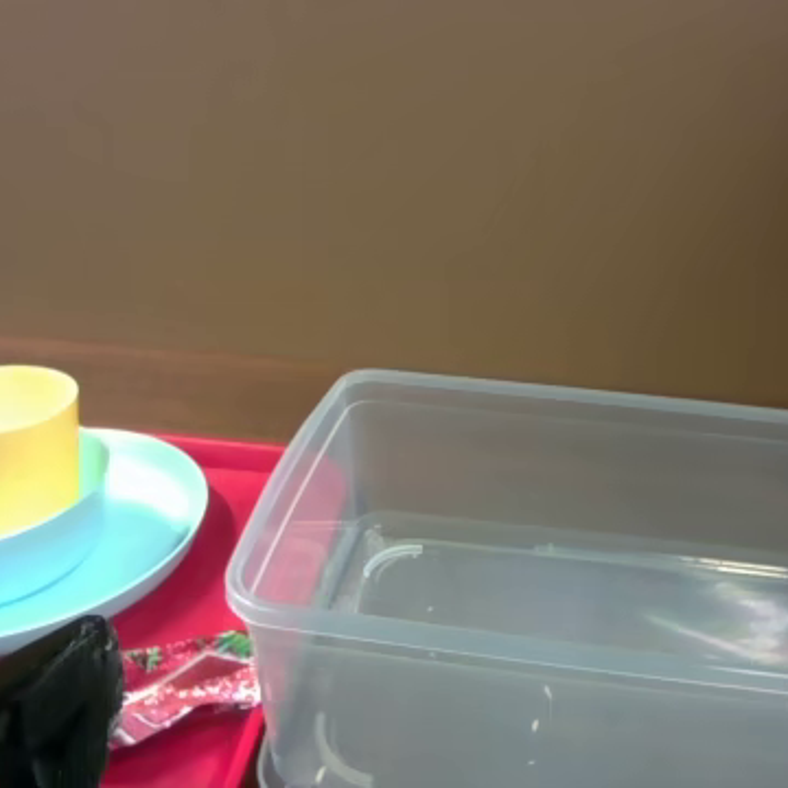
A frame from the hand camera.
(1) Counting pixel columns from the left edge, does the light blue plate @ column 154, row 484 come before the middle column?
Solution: yes
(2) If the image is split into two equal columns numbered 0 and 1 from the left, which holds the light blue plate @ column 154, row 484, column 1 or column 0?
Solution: column 0
